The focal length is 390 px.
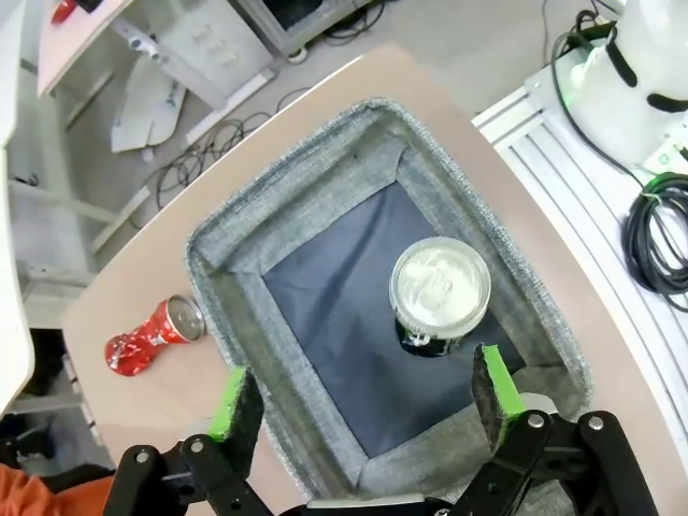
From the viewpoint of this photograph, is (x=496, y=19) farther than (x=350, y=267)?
Yes

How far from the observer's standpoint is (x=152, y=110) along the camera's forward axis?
5.044 ft

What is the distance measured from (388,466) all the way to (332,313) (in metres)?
0.147

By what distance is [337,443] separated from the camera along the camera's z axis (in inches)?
12.72

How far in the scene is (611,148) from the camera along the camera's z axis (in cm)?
39.1

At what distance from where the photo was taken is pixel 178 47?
1.151m

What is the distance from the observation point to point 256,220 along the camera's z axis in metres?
0.335

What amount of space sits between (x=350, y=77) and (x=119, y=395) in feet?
1.554

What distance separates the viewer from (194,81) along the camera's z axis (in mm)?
1251

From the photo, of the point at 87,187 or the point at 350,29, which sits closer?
the point at 350,29

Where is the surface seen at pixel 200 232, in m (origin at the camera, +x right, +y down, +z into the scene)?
(-0.123, -0.027, 0.319)

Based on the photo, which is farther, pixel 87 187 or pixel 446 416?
pixel 87 187

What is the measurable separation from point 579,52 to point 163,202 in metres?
1.566

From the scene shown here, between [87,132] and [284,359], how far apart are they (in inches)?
85.92

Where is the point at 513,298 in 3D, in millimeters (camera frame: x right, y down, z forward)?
(141, 28, 304)

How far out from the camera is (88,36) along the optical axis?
763 millimetres

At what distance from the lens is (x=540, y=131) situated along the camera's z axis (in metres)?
0.454

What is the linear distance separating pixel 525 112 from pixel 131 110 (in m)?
1.776

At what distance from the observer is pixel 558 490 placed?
218 millimetres

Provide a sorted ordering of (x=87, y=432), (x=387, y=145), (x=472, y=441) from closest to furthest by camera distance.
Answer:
(x=472, y=441) → (x=387, y=145) → (x=87, y=432)

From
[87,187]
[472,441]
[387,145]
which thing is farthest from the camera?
[87,187]

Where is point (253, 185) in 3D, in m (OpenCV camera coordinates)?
(-0.074, -0.064, 0.309)

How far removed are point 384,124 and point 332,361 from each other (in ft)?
0.693
